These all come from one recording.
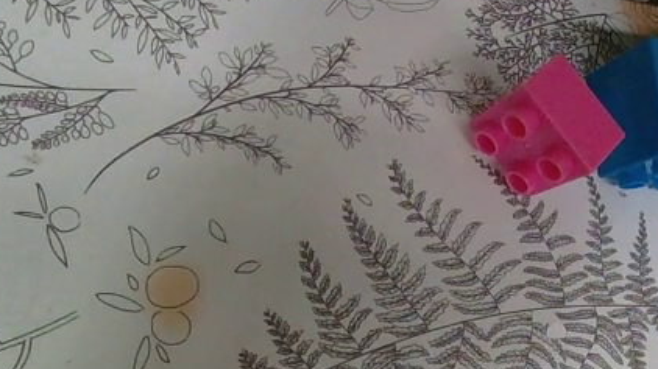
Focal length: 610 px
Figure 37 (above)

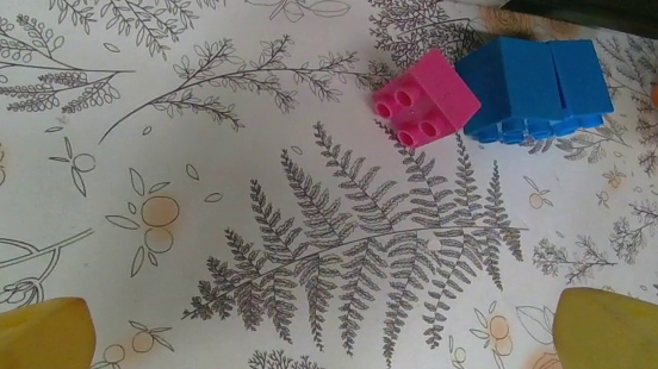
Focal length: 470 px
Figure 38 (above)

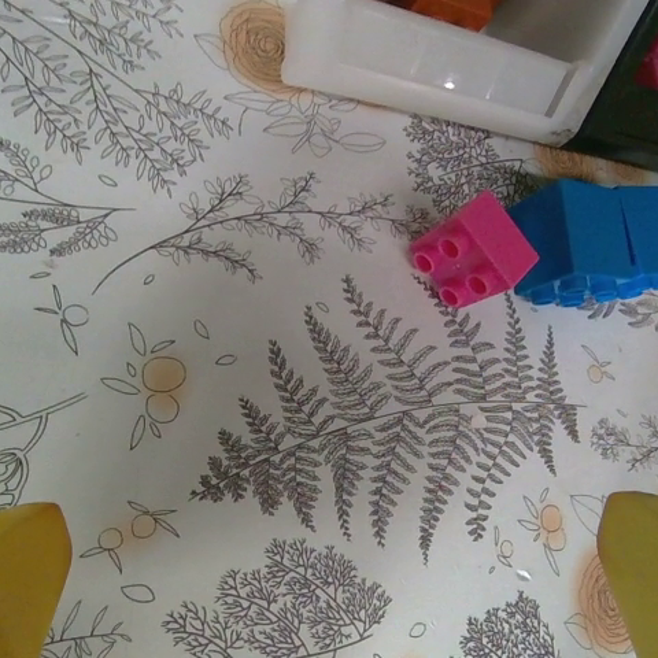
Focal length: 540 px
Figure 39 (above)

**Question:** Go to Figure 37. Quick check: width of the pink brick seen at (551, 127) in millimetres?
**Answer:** 37 mm

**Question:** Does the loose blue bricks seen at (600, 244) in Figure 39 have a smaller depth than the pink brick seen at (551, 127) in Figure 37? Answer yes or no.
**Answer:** No

